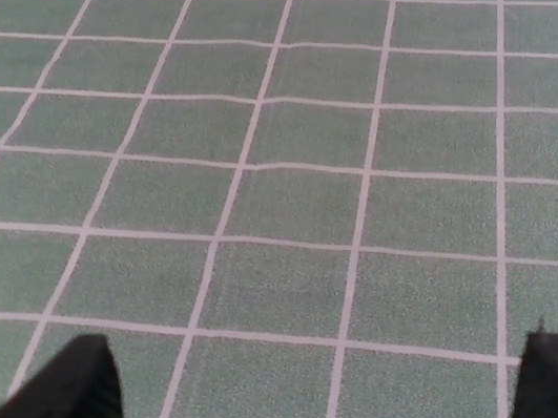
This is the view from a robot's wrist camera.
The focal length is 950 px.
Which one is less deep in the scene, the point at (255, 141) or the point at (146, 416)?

the point at (146, 416)

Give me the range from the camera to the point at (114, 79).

roughly 0.396 metres

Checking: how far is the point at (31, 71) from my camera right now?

roughly 0.404 metres

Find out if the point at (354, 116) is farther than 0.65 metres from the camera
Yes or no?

no

